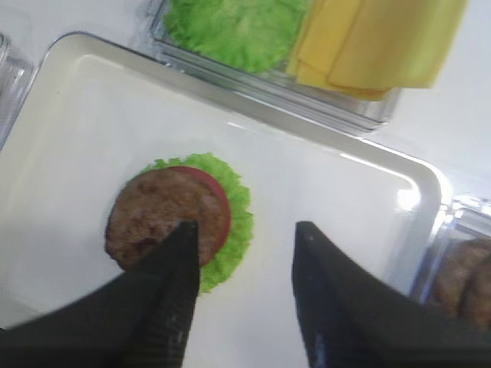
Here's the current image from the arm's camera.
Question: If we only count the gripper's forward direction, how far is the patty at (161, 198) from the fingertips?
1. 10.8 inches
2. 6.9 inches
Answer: 2

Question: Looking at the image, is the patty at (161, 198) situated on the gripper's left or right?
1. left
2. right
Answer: 1

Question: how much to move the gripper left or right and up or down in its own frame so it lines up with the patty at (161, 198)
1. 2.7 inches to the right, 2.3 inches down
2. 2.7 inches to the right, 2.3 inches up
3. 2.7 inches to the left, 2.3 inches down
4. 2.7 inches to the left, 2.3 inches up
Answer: 3

